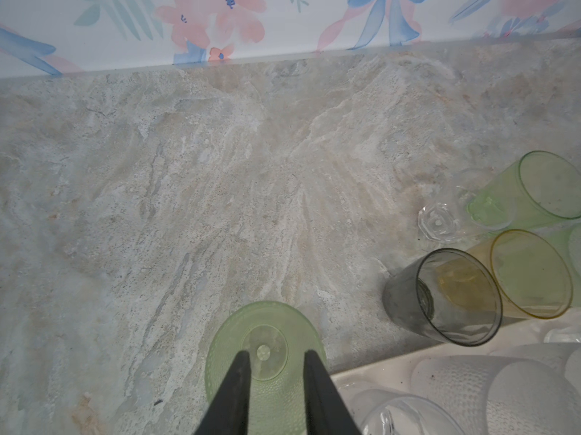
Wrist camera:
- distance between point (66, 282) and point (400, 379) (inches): 14.0
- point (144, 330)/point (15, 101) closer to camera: point (144, 330)
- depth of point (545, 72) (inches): 17.8
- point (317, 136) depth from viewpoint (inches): 13.7
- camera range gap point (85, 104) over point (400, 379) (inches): 2.8
